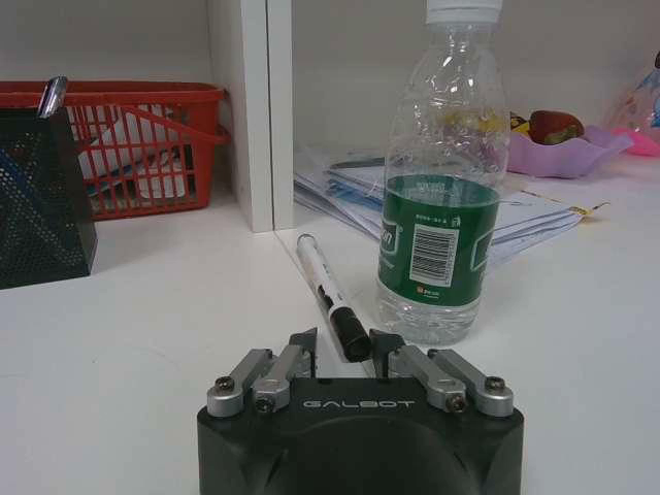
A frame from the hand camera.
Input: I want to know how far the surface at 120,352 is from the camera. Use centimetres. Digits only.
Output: 21.3
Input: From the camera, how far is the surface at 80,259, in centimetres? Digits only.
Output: 27.8
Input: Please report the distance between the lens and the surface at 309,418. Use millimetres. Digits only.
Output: 115
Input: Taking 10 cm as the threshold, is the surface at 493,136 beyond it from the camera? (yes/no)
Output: Yes.
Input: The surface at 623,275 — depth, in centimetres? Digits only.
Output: 30.2
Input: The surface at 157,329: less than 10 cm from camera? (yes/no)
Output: No.
